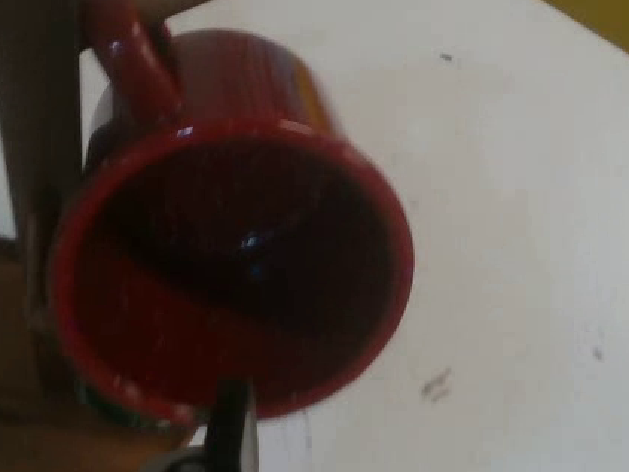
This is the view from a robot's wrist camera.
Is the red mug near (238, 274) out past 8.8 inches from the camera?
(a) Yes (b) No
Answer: a
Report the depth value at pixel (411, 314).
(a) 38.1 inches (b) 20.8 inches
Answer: b
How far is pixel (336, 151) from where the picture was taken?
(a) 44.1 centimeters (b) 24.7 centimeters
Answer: b
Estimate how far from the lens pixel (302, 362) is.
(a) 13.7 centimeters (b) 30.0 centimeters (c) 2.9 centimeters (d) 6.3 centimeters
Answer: b
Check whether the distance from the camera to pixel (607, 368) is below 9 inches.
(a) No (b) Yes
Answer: a
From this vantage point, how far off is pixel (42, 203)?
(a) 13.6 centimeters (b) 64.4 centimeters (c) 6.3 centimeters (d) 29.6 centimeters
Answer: d
